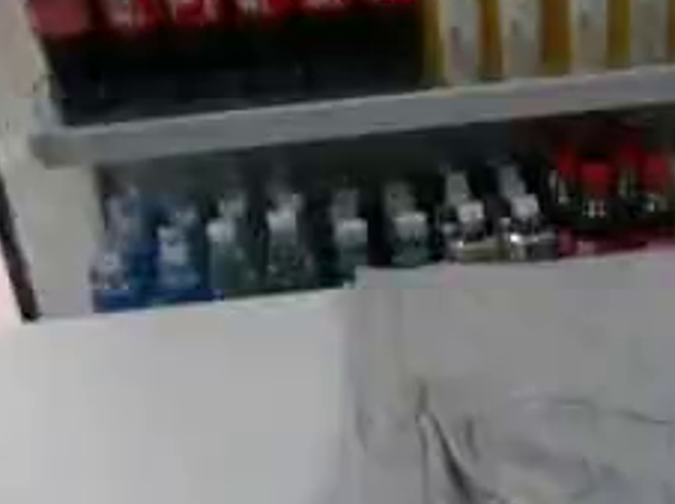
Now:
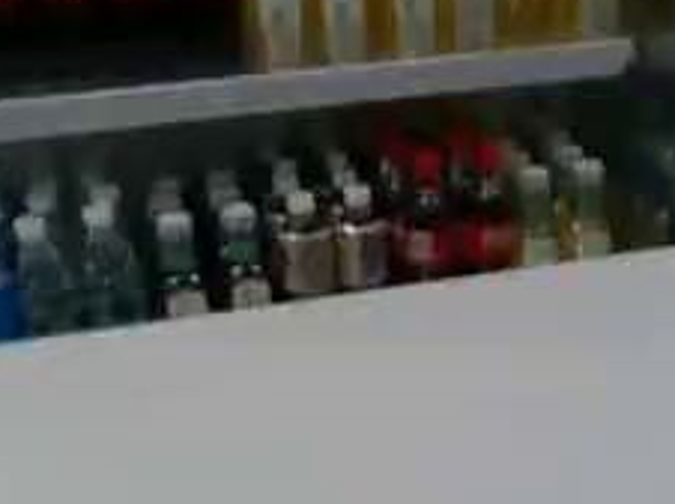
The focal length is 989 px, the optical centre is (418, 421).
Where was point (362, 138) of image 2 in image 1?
[535, 152]
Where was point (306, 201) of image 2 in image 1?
[475, 211]
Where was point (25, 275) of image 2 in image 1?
[215, 274]
